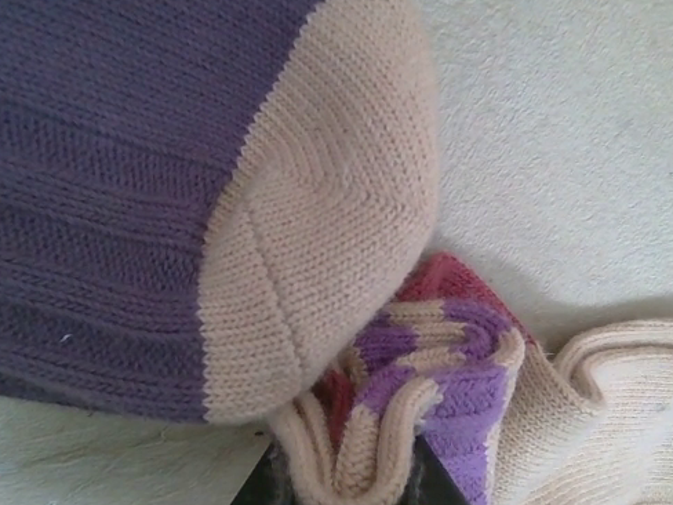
The cream sock at pixel (619, 421) sits 6 inches from the camera.
The dark purple sock at pixel (82, 145) appears at a camera distance of 3 inches.
The camera depth at pixel (333, 443) is 3 inches.
